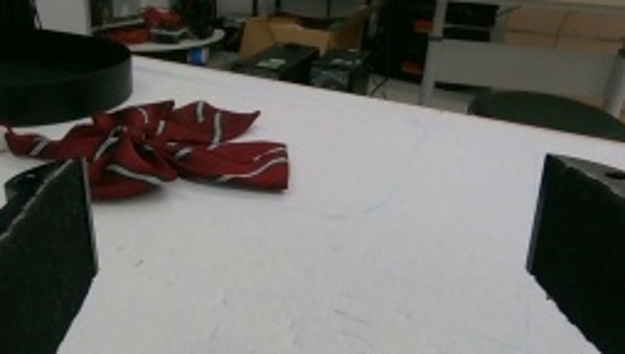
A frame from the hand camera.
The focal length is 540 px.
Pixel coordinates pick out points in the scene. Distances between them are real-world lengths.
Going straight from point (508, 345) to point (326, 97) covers 11.2 inches.
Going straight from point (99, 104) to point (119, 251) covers 7.2 inches.
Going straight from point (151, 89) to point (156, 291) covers 10.6 inches.
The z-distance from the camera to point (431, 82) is 74.6 inches.
